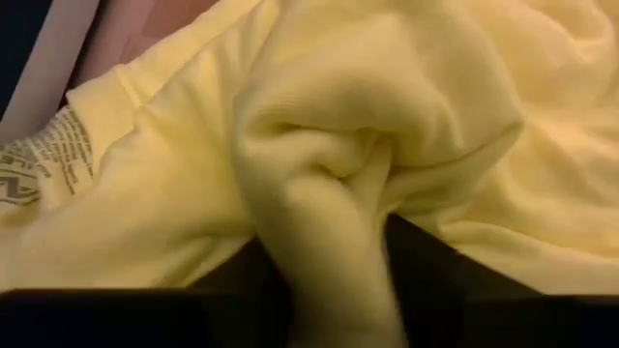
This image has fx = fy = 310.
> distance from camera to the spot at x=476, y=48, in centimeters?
8.5
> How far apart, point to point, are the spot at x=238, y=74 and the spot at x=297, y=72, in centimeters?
3.0
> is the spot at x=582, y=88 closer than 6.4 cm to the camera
No.
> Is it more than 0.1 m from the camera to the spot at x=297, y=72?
No.
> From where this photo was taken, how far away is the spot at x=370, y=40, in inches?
3.1
